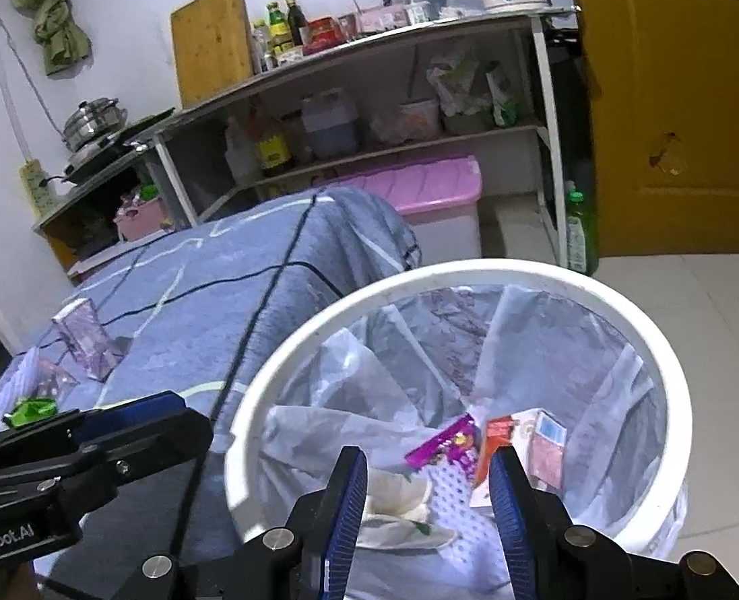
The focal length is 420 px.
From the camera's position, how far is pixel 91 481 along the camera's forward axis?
0.10 m

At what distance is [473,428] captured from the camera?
309mm

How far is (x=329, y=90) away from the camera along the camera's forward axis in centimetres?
116.6

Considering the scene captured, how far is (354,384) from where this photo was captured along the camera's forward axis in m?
0.29

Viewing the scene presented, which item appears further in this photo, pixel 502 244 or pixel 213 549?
pixel 502 244

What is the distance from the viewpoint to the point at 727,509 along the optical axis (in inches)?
16.85

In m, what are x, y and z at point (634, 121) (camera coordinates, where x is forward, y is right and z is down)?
(0.838, 0.650, -0.490)

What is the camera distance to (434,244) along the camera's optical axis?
3.224 ft

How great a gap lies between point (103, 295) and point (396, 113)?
0.94 meters

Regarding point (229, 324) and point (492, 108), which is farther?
point (492, 108)

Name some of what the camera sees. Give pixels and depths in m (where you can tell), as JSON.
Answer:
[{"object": "pink lidded box", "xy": [413, 187], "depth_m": 1.017}, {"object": "yellow door", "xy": [696, 72], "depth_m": 0.695}, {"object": "green wrapper", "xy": [29, 409]}, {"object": "crumpled cream wrapper", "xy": [396, 500], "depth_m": 0.237}, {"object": "purple wrapper", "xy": [440, 442], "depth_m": 0.311}]

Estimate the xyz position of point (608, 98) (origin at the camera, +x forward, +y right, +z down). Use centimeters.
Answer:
(82.8, 56.9, -53.3)

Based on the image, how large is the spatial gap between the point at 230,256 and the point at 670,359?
0.42 m

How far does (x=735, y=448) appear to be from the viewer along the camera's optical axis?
50.6 cm

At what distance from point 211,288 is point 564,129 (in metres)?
1.01

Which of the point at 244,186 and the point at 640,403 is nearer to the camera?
the point at 640,403

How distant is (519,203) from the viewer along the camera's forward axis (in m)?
1.40

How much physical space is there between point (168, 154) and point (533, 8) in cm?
98.9
